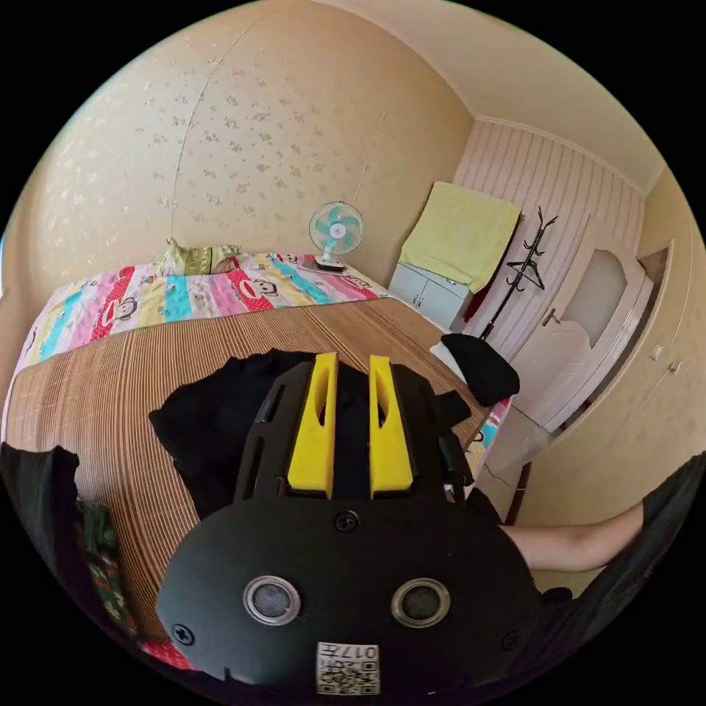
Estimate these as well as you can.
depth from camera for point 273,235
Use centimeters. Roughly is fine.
roughly 174 cm
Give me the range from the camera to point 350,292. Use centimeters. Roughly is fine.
roughly 155 cm
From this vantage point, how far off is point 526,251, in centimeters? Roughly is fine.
roughly 192 cm
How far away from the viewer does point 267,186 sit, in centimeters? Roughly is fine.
roughly 137 cm
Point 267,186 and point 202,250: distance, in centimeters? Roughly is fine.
roughly 82 cm
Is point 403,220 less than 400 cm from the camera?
yes
